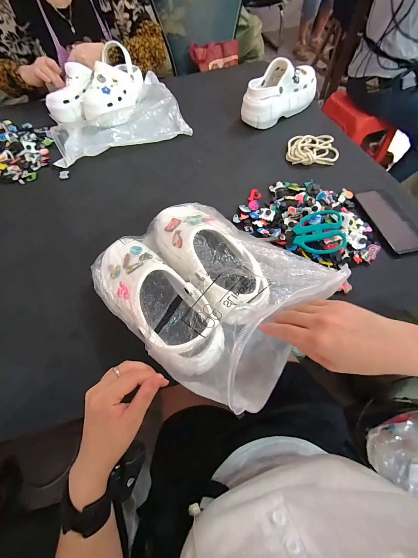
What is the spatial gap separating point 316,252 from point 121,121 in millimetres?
588

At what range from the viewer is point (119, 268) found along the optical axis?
0.366m

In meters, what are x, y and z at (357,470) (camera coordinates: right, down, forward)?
(0.174, 0.224, 0.284)

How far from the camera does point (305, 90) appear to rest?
67.6 cm

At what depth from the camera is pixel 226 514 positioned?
0.278 m

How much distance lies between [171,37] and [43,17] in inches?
24.88

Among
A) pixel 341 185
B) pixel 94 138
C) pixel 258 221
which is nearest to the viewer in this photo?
pixel 258 221

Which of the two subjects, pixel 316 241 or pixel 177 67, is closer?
pixel 316 241

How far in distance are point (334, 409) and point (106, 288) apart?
55.4 cm

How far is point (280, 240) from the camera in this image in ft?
1.499

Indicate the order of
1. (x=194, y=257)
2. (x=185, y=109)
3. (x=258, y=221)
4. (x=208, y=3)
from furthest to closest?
(x=208, y=3), (x=185, y=109), (x=258, y=221), (x=194, y=257)

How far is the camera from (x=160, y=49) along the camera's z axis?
0.825 metres

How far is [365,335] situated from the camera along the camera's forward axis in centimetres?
24.8

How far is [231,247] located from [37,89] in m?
0.931

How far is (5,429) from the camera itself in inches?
32.52

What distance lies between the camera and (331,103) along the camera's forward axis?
1.302m

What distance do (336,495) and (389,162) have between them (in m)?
2.265

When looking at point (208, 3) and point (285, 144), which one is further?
point (208, 3)

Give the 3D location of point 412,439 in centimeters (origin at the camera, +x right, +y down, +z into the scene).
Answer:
(59.0, 46.4, 70.2)

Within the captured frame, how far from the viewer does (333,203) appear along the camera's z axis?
1.640 feet

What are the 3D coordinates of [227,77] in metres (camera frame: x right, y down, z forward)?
(0.059, -0.637, 0.764)

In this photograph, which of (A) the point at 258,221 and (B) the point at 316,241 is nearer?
(B) the point at 316,241

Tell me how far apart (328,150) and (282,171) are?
0.136m
